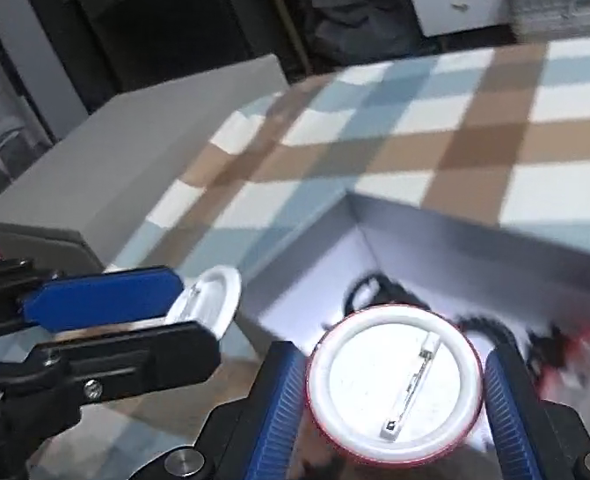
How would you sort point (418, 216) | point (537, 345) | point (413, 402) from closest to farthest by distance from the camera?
1. point (413, 402)
2. point (537, 345)
3. point (418, 216)

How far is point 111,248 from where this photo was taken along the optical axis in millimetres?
528

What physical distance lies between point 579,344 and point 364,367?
14.1 centimetres

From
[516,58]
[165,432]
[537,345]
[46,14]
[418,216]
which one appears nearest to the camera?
[537,345]

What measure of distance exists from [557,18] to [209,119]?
1.044 meters

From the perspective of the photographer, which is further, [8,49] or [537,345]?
[8,49]

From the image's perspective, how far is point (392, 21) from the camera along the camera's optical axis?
5.966 ft

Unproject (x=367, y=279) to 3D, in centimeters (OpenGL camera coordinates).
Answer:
(3.5, -1.9, -26.3)

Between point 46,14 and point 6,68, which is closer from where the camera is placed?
point 46,14

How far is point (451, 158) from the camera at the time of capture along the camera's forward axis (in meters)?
0.407

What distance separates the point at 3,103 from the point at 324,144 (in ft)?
10.727

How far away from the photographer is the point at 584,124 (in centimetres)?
36.6

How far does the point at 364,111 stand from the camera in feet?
1.787

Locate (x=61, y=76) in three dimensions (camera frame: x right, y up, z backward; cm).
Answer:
(-135.7, 88.9, -278.1)

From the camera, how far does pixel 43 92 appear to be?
9.663ft

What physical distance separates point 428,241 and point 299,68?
6.579 ft

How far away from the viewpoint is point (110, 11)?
226.7cm

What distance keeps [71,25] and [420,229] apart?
9.044ft

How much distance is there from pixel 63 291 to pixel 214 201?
13.69 inches

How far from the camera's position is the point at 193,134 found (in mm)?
599

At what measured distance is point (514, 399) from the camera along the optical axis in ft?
0.305

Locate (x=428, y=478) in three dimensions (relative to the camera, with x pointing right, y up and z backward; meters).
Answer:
(0.054, -0.104, -0.214)

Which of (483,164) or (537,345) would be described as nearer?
(537,345)
